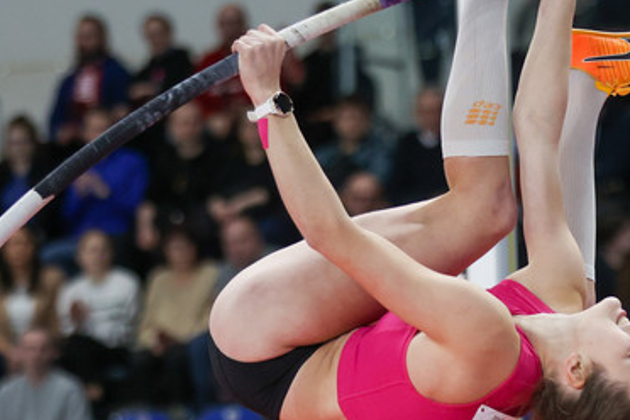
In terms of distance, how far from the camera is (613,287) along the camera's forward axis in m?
14.8

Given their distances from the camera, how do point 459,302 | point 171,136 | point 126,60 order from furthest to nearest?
point 126,60
point 171,136
point 459,302

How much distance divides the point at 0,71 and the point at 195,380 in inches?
263

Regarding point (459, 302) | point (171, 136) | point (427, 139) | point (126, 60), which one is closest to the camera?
point (459, 302)

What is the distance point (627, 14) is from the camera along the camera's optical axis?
1515cm

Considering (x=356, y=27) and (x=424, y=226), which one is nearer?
(x=424, y=226)

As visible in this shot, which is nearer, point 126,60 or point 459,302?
point 459,302

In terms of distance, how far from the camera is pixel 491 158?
7373mm

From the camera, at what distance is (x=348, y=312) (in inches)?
282

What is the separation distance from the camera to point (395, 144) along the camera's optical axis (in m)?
15.7

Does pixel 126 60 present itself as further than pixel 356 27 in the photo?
Yes

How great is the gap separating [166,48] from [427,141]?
357 centimetres

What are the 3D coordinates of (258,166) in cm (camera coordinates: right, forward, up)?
(-28, 1710, 21)

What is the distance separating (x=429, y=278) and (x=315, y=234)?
22 cm

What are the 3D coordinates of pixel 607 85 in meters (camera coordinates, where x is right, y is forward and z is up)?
(0.66, 7.96, 0.28)

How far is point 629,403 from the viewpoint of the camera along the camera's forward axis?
6761 mm

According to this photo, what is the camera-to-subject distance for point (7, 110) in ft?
72.2

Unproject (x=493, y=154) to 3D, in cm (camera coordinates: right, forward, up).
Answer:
(37, 738, 12)

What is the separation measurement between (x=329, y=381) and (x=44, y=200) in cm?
78

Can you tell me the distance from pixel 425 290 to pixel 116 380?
33.5ft

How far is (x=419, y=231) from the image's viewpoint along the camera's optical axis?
7.22m

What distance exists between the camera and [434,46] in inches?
603

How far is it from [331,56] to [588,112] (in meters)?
8.86
